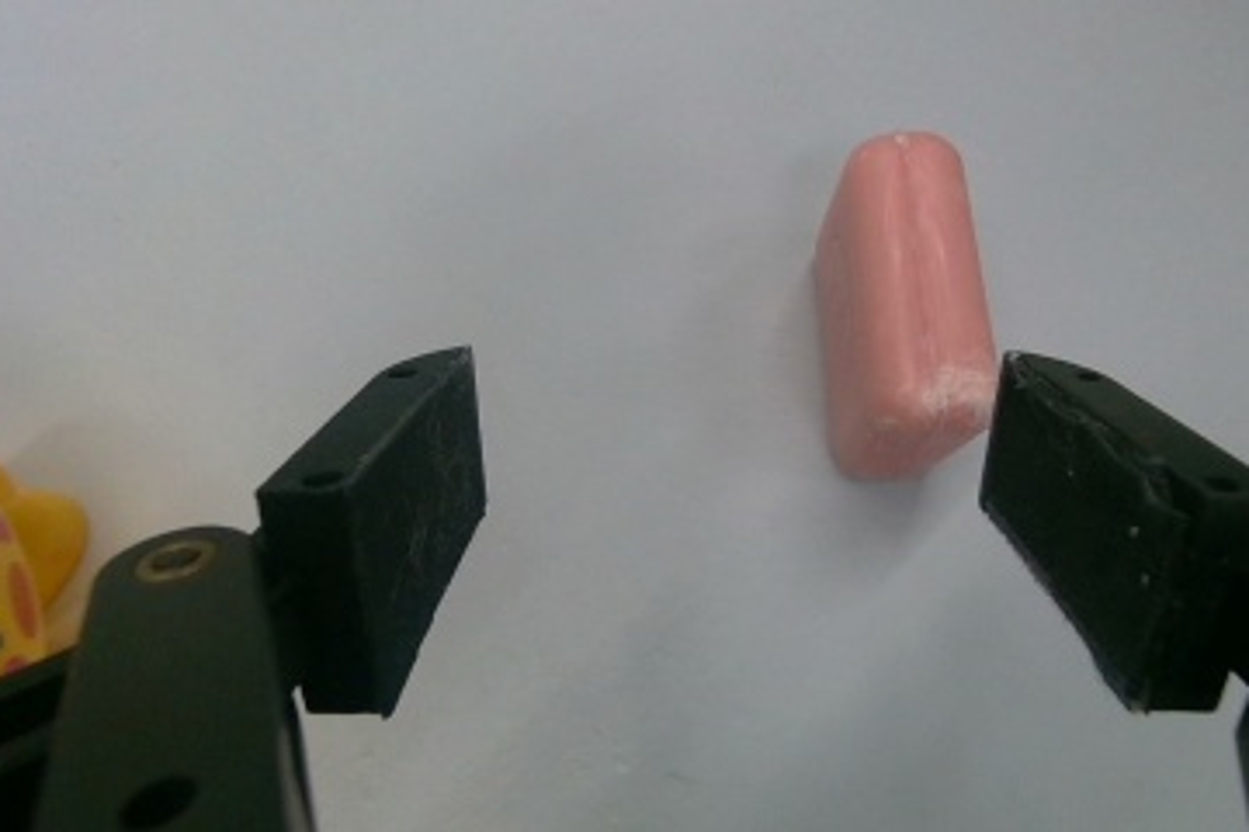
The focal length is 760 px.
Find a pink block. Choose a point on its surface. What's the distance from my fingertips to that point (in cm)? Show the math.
Where the fingertips would meet: at (720, 383), depth ≈ 10.8 cm
Pink block: at (900, 275), depth ≈ 17.2 cm
Forward = object depth − fingertip depth = 17.2 − 10.8 = 6.4 cm
Right of the fingertips ≈ 4.4 cm
Down from the fingertips ≈ -2.8 cm
Distance = √(forward² + right² + down²) = √(6.4² + 4.4² + (-2.8)²) = 8.3 cm
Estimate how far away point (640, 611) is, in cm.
19.8
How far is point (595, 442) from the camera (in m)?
0.212
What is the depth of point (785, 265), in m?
0.231
